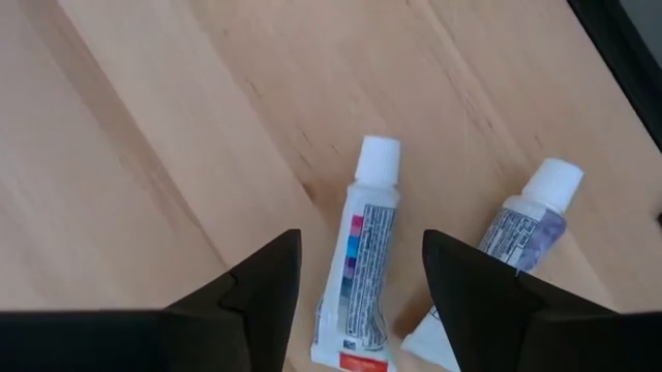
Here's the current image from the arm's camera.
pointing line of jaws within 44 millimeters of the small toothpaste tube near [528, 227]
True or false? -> False
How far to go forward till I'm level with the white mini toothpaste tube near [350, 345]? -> Approximately 7 millimeters
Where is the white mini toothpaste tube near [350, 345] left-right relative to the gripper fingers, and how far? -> 4 millimeters to the left
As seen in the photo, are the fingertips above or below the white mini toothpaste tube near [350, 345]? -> Above
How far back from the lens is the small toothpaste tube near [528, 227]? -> Approximately 126 millimeters
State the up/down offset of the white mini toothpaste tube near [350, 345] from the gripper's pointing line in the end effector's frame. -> 49 millimeters down
